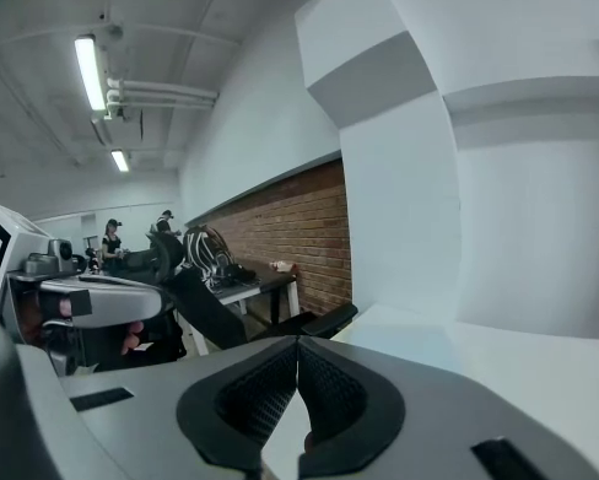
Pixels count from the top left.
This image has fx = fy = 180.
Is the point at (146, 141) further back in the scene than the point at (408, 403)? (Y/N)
Y
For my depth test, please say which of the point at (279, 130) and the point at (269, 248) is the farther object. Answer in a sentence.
Of the point at (279, 130) and the point at (269, 248), the camera is farther from the point at (269, 248).
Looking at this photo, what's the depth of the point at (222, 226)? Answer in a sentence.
Seen from the camera, the point at (222, 226) lies at a depth of 102.3 inches.
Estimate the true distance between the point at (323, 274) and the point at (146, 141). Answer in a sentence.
The distance from the point at (323, 274) to the point at (146, 141) is 173.2 inches.
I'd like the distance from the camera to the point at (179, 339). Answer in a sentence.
From the lens, the point at (179, 339) is about 40.9 inches away.
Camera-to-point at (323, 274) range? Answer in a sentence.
The point at (323, 274) appears at a camera distance of 46.9 inches.
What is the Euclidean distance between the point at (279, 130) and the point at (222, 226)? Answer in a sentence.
The real-world distance between the point at (279, 130) and the point at (222, 226) is approximately 72.6 inches.
